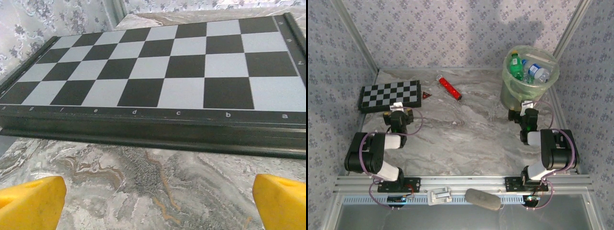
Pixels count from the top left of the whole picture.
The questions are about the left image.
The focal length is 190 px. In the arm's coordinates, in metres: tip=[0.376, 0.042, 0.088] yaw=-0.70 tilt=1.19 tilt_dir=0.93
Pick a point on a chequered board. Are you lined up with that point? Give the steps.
Chequered board: pixel (158, 71)
Spot straight below the gripper: (171, 222)
Offset right in the picture ~ -0.004 m
Offset up in the picture ~ 0.133 m
Picture right, in the arm's axes = (cos(yaw), sin(yaw)) = (cos(-0.70), sin(-0.70)) = (0.765, -0.644)
Picture up, in the arm's axes = (-sin(yaw), cos(yaw)) = (0.644, 0.765)
Move = offset right * picture right + offset up * picture up = -0.004 * (0.765, -0.644) + 0.133 * (0.644, 0.765) = (0.083, 0.104) m
New position = tip + move = (0.376, 0.042) + (0.083, 0.104) = (0.459, 0.146) m
Distance to move = sqrt(0.083**2 + 0.104**2) = 0.133 m
Lined up (within 0.02 m)? 0.133 >= 0.02, so no
